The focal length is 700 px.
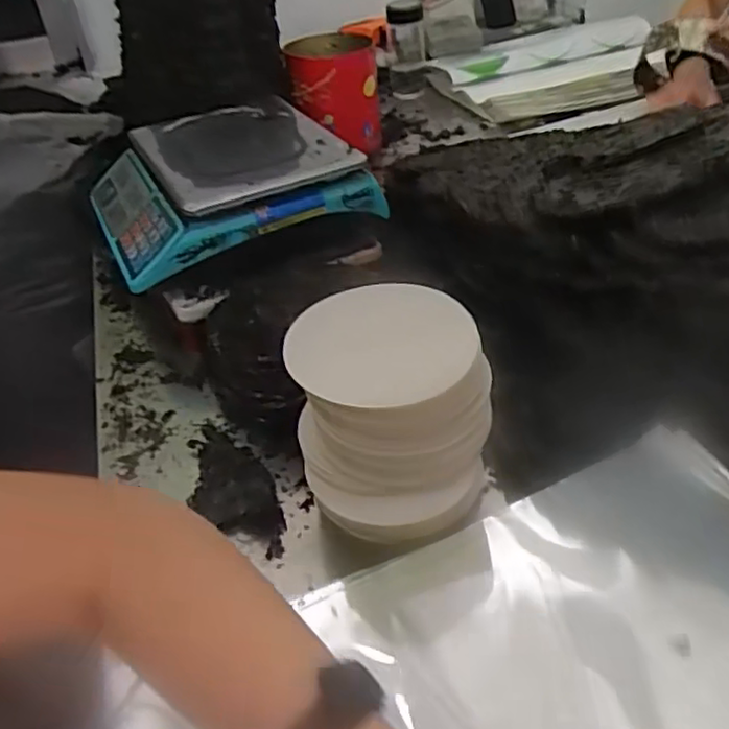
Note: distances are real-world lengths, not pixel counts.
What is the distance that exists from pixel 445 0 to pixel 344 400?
1.522 m

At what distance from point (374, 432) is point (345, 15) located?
168.2cm

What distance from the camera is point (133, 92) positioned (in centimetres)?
142.4

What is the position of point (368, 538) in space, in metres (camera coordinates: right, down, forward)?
(0.003, 0.152, 0.613)

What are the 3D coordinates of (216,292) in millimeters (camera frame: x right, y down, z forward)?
(-177, -86, 840)

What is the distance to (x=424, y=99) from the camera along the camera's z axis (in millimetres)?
1545

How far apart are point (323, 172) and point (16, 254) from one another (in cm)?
69.2

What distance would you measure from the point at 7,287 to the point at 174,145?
19.02 inches

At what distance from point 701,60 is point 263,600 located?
1.169 m

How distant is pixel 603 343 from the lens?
673 millimetres

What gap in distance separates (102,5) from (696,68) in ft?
3.521

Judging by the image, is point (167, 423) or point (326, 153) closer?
point (167, 423)

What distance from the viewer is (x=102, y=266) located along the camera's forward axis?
1057 mm

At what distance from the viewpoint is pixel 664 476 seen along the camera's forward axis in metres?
0.592

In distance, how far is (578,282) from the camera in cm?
70.3

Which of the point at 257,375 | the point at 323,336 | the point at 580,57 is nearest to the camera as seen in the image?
the point at 323,336

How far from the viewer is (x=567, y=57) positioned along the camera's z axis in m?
1.489

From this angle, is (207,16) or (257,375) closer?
(257,375)

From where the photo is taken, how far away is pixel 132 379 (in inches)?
32.47

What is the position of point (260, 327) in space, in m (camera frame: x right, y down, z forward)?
(-0.105, -0.038, 0.710)

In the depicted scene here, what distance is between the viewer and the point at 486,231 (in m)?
0.750

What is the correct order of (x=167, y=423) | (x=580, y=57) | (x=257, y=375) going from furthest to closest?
(x=580, y=57)
(x=167, y=423)
(x=257, y=375)

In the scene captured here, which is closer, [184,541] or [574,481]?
[184,541]
